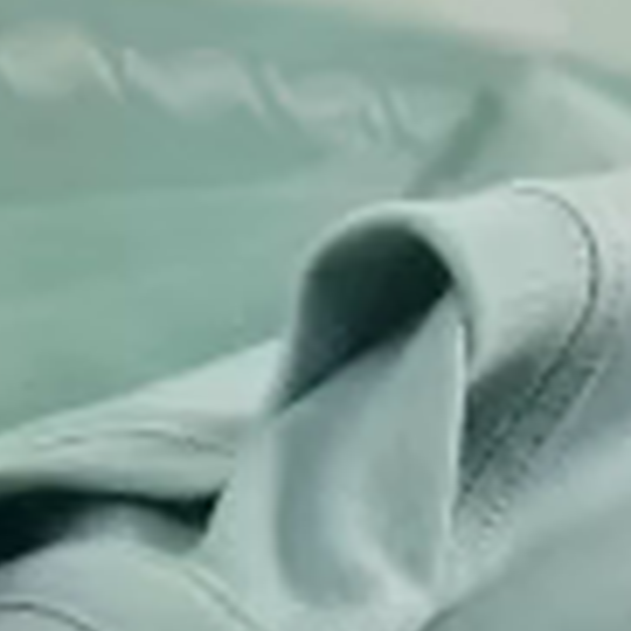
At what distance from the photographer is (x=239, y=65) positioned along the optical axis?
0.335 m

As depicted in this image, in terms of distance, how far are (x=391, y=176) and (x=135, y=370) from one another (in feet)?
0.263

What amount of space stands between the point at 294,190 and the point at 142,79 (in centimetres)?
4.1

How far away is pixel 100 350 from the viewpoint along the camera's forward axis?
308 mm

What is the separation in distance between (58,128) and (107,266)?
0.026 meters

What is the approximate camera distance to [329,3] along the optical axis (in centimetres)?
35.2

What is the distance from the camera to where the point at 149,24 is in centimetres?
32.1

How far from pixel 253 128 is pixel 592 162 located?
4.15 inches

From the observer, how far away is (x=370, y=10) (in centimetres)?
36.0

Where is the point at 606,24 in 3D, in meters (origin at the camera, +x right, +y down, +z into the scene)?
(0.070, -0.069, 0.412)

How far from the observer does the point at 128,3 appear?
1.043 ft

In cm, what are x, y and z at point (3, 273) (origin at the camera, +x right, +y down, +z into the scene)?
(-5.5, -0.7, 29.6)

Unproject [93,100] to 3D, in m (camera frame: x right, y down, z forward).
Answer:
(-0.041, -0.039, 0.312)

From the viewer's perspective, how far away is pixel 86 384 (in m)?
0.306

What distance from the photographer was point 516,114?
0.389 metres

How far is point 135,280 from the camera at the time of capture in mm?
315

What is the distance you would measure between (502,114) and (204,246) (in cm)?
9.3
